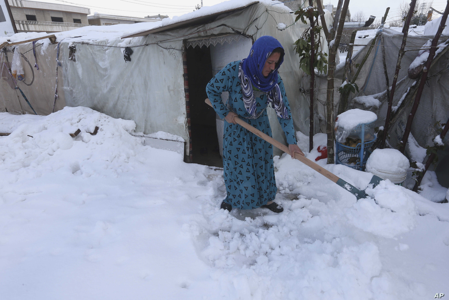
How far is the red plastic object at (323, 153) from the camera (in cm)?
370.7
